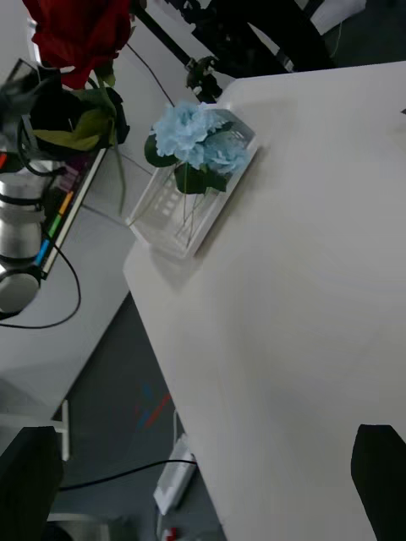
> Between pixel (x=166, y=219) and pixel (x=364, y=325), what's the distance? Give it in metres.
0.688
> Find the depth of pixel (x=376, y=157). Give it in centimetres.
49.7
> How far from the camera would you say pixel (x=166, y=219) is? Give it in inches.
39.0
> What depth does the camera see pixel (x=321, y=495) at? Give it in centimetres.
38.1
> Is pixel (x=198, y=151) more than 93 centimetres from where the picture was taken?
no
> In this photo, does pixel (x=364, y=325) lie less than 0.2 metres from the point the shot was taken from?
no
